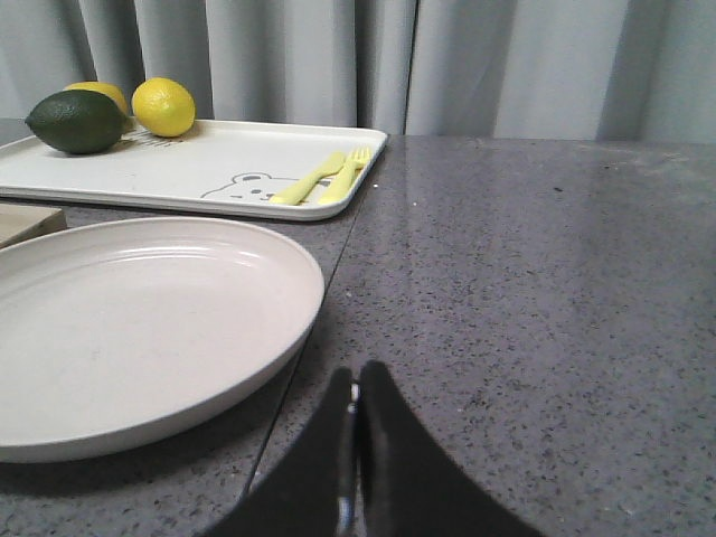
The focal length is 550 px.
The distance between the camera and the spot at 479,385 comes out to 250 millimeters.
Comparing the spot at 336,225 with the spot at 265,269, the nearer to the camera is the spot at 265,269.
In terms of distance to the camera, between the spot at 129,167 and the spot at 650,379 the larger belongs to the spot at 129,167.
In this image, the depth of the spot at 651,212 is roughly 445 millimeters.
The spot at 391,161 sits 575 millimeters from the camera.
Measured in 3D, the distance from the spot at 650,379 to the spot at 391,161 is 370 millimeters.
